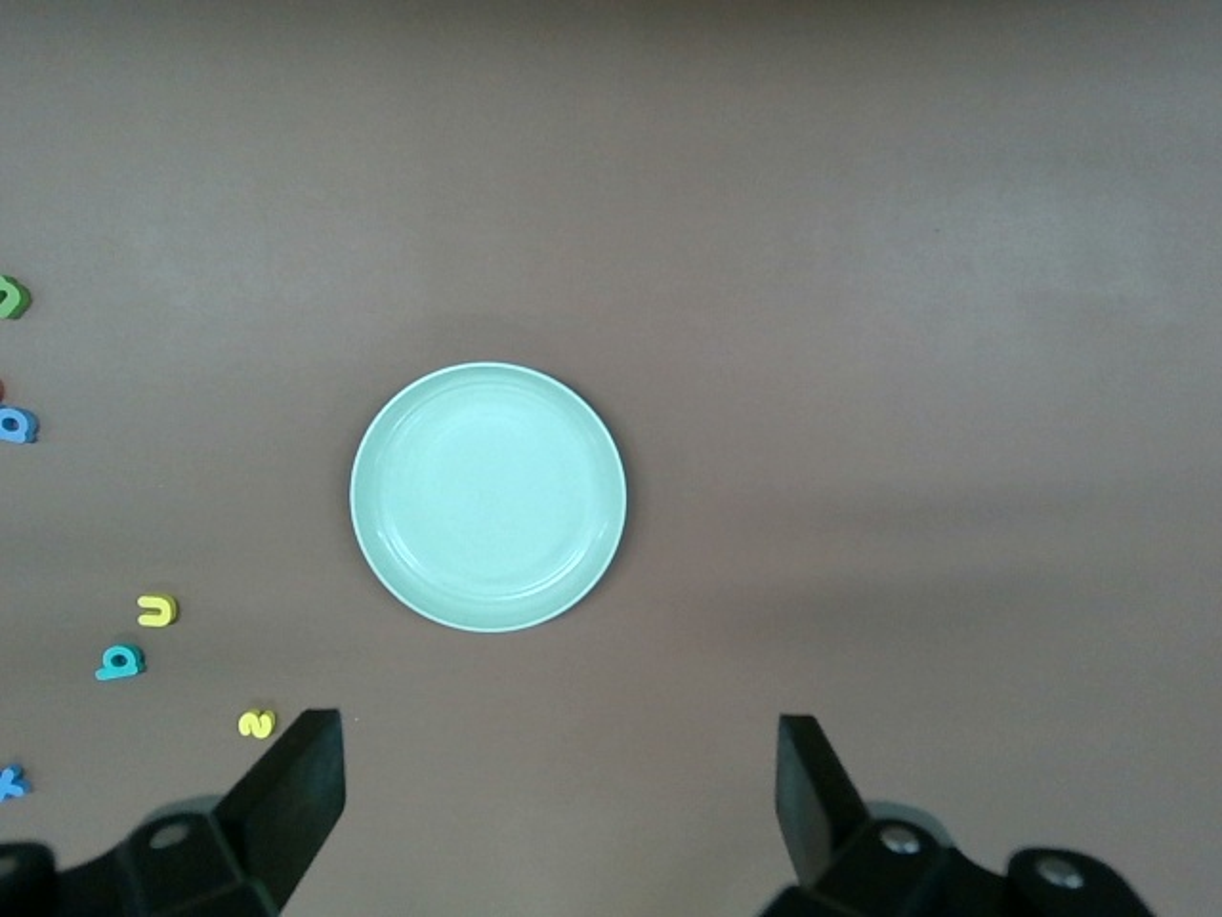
the blue plate real width (mm)	198
